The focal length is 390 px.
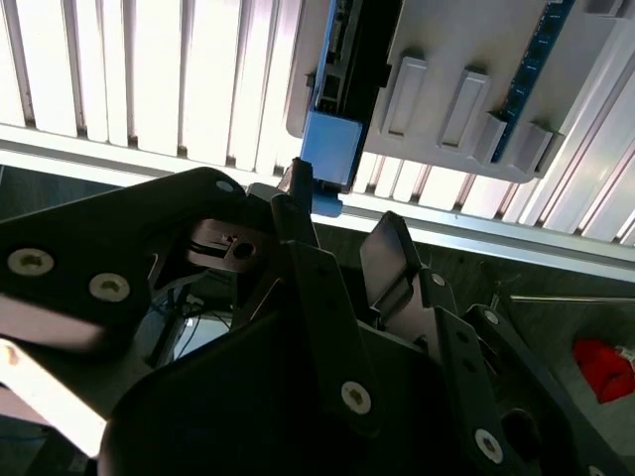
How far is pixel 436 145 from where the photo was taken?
12.01 inches

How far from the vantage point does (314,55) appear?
277 millimetres

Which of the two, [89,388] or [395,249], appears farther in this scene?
[395,249]

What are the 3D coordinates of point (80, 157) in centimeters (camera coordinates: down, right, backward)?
(-6.6, -19.6, -32.5)

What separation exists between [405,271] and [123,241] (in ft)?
0.27

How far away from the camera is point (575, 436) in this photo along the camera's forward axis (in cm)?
8.3

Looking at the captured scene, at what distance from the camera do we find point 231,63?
284 mm

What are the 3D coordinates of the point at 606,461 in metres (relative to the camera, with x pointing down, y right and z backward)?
(0.047, 0.060, -0.081)

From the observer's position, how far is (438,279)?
0.12 metres

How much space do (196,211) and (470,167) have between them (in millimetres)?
274

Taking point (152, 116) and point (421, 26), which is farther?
point (152, 116)

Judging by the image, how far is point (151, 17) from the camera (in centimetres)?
26.9

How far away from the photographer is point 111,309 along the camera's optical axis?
2.48 inches

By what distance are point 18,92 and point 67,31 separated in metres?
0.07

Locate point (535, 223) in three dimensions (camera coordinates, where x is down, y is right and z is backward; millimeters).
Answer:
(-11, 198, -353)

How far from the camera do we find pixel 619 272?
0.38 meters

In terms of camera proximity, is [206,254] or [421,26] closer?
[206,254]

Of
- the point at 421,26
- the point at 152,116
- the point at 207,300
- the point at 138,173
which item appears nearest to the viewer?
the point at 421,26

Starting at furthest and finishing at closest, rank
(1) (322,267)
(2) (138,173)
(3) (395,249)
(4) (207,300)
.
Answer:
(4) (207,300)
(2) (138,173)
(3) (395,249)
(1) (322,267)

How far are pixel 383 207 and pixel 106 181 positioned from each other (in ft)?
0.78

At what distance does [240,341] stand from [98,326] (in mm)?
23

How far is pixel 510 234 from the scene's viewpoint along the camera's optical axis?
0.36 metres

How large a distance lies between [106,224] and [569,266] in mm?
413
